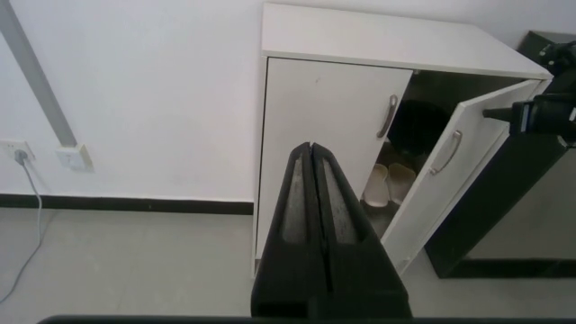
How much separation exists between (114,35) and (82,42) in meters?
0.087

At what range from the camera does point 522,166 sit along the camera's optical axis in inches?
30.96

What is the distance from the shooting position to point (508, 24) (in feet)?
2.524

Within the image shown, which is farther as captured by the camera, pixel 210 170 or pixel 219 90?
pixel 210 170

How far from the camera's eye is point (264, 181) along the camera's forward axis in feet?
2.201

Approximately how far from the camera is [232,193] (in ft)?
3.776

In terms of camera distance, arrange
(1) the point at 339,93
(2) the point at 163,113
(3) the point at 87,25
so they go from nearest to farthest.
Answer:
(1) the point at 339,93 < (3) the point at 87,25 < (2) the point at 163,113

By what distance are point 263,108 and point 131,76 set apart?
496mm

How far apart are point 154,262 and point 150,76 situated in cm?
64.4

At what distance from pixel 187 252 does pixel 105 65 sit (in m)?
0.673

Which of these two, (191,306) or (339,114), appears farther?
(191,306)

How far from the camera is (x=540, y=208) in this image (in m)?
0.852

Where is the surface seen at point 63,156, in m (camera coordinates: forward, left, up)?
(0.953, 0.725, 0.029)

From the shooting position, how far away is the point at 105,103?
0.860 m

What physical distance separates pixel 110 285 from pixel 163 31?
82.5cm

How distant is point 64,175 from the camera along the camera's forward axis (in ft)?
3.440

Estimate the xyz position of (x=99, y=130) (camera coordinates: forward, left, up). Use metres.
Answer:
(0.923, 0.588, 0.108)

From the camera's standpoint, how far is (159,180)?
3.552ft

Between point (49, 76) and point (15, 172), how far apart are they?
1.547 ft

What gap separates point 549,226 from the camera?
93.5cm

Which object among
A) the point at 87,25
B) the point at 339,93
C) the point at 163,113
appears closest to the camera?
the point at 339,93

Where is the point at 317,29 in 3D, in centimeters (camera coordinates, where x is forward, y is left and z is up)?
(58.2, -6.0, 26.8)

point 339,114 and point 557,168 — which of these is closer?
point 339,114
